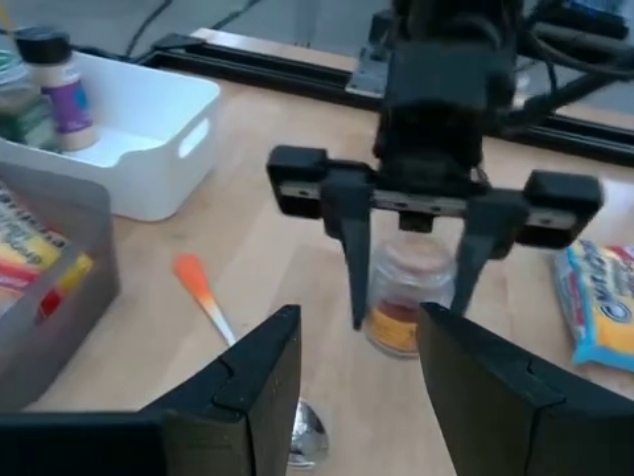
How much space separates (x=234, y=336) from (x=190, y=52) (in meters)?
0.495

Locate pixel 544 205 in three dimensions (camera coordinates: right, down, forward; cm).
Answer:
(12.0, -1.7, 22.4)

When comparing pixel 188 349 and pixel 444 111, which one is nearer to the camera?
pixel 444 111

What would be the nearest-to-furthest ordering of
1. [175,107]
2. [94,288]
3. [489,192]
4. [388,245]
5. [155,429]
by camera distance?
[155,429]
[388,245]
[489,192]
[94,288]
[175,107]

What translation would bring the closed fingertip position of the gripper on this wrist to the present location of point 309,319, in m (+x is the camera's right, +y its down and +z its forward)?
(-0.015, 0.041, 0.213)

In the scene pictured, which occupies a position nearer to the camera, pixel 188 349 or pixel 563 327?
pixel 188 349

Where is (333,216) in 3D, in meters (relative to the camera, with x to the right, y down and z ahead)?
(0.010, -0.013, 0.250)

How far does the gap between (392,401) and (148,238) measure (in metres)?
0.239

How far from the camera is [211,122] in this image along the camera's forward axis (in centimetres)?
40.6

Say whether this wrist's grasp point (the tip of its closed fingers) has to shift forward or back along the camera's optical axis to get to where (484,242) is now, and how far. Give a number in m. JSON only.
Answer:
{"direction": "forward", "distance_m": 0.109}

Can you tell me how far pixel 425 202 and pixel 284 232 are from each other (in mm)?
169

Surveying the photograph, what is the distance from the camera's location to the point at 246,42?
701mm

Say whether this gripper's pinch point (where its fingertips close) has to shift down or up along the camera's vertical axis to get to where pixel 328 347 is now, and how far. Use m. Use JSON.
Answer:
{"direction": "down", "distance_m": 0.058}

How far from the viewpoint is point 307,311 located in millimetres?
327

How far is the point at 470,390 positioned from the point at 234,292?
27.3cm

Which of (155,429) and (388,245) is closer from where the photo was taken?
(155,429)

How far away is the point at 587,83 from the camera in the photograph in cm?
49.8

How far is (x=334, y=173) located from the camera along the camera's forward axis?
0.247 metres

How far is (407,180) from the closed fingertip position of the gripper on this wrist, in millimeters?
152

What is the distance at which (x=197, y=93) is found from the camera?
421mm

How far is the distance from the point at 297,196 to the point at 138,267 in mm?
156

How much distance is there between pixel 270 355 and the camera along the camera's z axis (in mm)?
76

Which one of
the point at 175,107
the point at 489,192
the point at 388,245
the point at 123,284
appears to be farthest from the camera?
the point at 175,107

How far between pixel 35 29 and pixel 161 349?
0.319m

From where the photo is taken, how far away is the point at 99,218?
0.270 meters

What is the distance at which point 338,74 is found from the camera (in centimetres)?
61.6

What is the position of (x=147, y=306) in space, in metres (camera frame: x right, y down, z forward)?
(-0.126, 0.050, 0.315)
